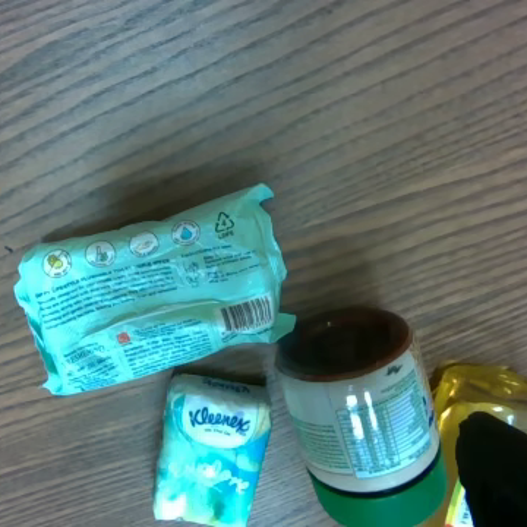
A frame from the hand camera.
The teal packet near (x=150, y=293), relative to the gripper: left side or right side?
left
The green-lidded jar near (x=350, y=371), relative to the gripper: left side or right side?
right
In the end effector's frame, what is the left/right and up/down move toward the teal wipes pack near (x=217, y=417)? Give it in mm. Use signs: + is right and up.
(-8, -94)
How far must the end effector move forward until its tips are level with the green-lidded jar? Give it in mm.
87
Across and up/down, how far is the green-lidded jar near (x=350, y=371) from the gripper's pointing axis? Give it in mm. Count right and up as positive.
(48, -51)
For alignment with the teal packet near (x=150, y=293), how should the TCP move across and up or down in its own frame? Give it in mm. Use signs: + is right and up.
(-38, -32)
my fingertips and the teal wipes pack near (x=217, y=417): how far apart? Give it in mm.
143
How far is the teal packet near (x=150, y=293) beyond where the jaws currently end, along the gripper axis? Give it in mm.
119
